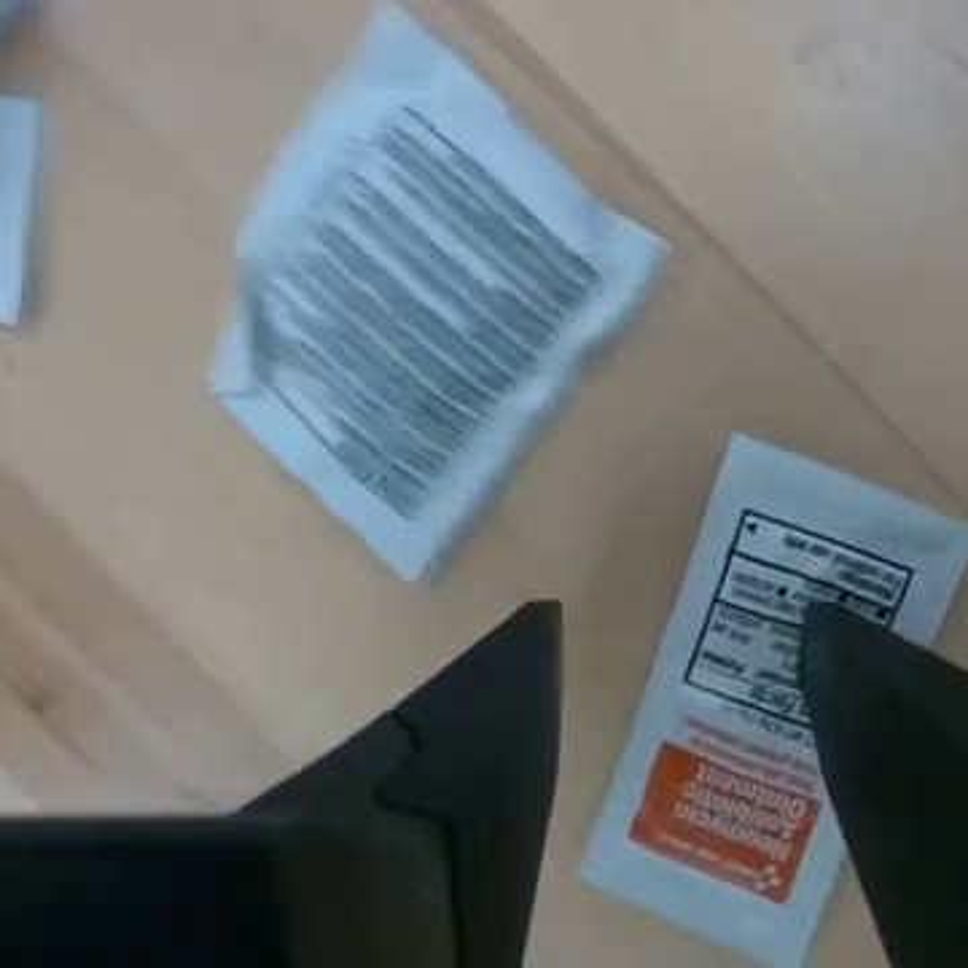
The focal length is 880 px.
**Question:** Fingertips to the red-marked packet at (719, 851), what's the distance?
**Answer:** Approximately 0.026 meters.

